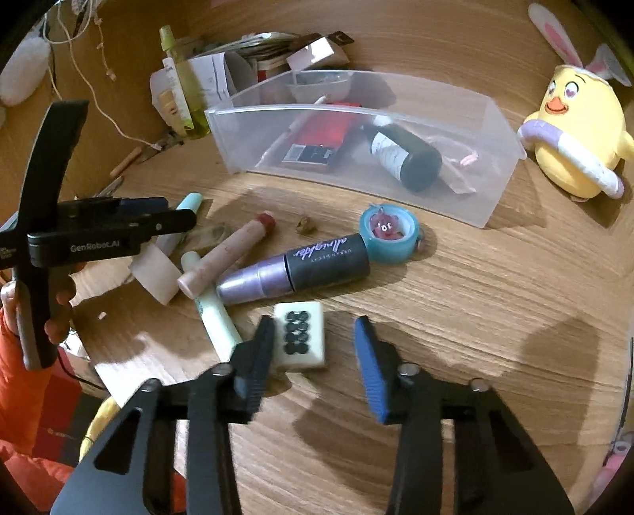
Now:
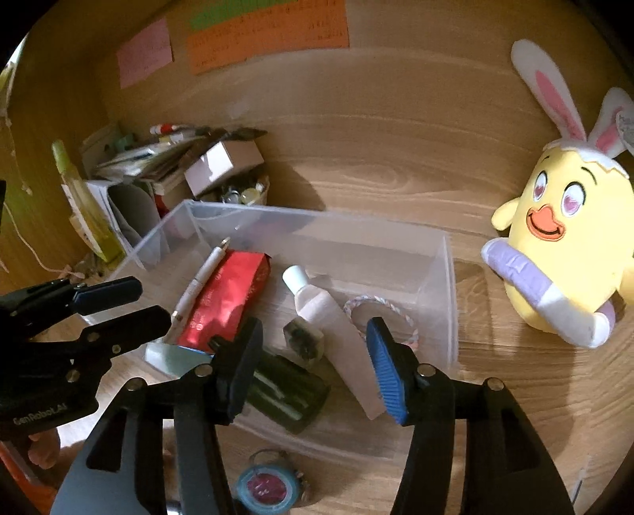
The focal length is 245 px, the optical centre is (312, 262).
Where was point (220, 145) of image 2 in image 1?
[323, 39]
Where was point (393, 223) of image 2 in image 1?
[456, 86]
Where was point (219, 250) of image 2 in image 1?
[324, 98]
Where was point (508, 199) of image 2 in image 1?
[534, 111]
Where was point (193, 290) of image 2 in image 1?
[304, 119]
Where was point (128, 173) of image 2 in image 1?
[245, 46]
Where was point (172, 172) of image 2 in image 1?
[278, 54]
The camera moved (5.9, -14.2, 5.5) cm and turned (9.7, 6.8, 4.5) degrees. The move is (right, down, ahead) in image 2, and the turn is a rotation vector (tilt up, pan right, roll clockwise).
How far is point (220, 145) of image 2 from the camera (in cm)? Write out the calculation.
Match in image 1: (323, 39)
Lens distortion: too large to triangulate
Depth ≈ 22.5 cm
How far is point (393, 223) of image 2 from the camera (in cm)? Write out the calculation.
Match in image 1: (456, 86)
Lens distortion: too large to triangulate
Depth ≈ 17.6 cm
